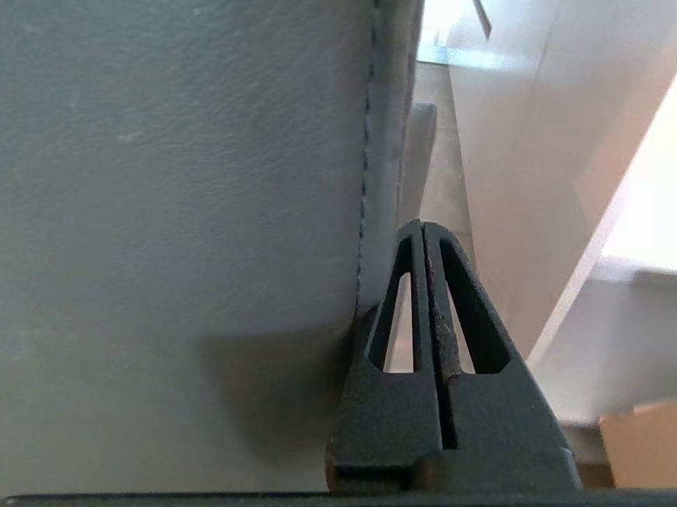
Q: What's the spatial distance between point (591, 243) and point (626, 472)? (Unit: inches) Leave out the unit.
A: 14.3
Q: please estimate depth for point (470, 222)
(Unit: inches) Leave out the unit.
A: 43.1
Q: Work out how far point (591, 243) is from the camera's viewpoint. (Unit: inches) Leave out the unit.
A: 17.3
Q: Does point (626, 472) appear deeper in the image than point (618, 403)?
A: no
